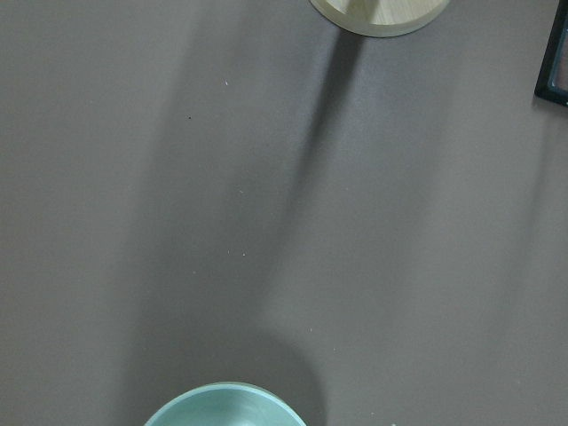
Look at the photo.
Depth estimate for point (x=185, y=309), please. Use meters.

0.339 meters.

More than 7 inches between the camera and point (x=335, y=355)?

Yes.

